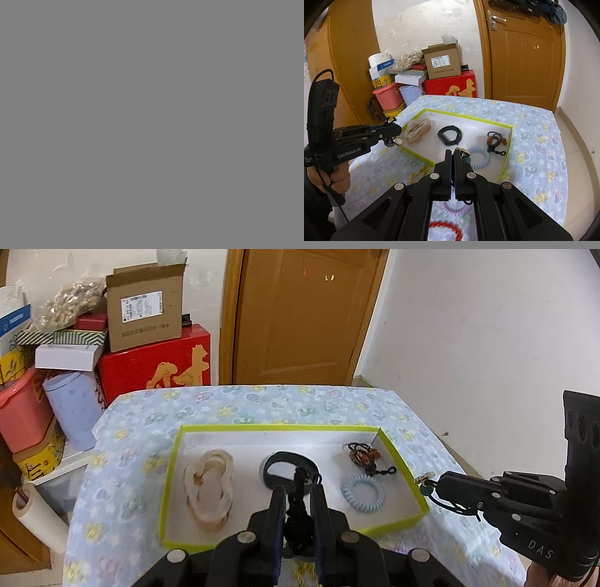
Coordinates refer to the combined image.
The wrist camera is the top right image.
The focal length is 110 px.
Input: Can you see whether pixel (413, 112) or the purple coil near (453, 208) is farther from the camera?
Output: Pixel (413, 112).
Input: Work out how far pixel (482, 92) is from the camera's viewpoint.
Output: 100.0 cm.
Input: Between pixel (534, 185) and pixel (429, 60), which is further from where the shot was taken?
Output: Pixel (429, 60).
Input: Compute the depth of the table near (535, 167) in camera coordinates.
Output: 18.2 cm.
